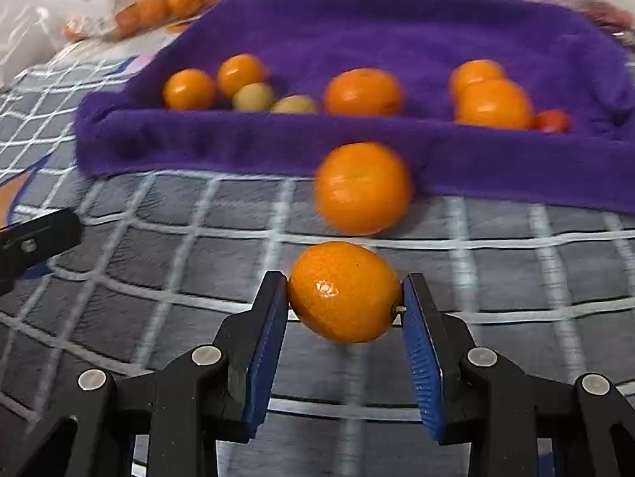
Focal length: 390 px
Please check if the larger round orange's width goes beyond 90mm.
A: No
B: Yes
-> A
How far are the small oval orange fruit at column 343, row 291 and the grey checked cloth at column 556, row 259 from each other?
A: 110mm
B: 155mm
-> A
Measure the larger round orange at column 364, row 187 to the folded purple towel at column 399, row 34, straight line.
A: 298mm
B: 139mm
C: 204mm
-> C
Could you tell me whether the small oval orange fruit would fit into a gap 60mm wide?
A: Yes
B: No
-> A
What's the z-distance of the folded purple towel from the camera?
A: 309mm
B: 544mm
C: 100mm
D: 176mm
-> A
